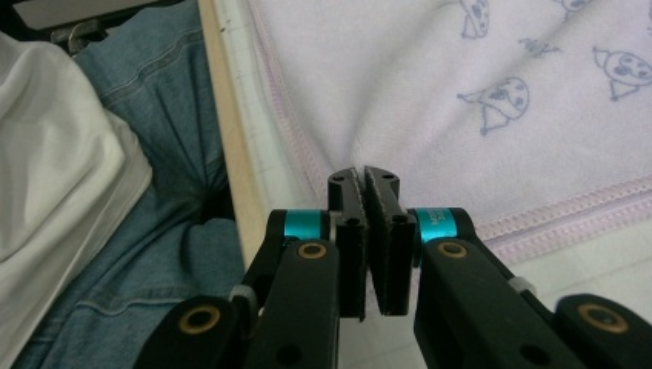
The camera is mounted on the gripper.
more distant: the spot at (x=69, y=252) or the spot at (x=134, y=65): spot at (x=134, y=65)
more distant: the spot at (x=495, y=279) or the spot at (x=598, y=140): spot at (x=598, y=140)
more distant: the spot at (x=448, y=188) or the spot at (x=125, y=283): spot at (x=125, y=283)
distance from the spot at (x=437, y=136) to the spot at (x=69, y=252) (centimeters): 24
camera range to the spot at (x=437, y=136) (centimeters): 16
